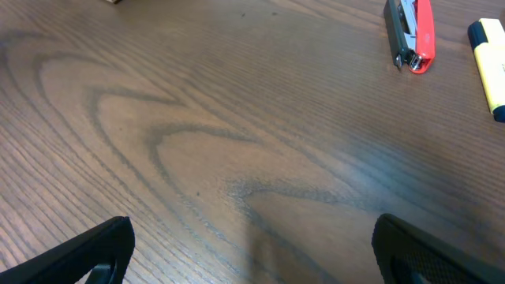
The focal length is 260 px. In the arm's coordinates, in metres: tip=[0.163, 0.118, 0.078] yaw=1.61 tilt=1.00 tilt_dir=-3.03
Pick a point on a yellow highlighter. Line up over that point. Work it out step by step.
Yellow highlighter: pixel (486, 34)
Going straight down, the gripper lands at: (264, 265)
Gap right in the image: about 0.215 m
Gap up in the image: about 0.194 m
Image right, in the arm's axes = (cos(yaw), sin(yaw)) = (cos(1.61), sin(1.61)) = (-0.039, 0.999)
Image up, in the arm's axes = (-sin(yaw), cos(yaw)) = (-0.999, -0.039)
Move = gap right * image right + gap up * image up = 0.215 * (-0.039, 0.999) + 0.194 * (-0.999, -0.039) = (-0.202, 0.207) m
Goal = tip + move = (0.163, 0.118) + (-0.202, 0.207) = (-0.039, 0.325) m
Distance to move = sqrt((-0.202)^2 + 0.207^2) = 0.289 m
Lined up to begin with (within 0.02 m)? 0.289 >= 0.02, so no
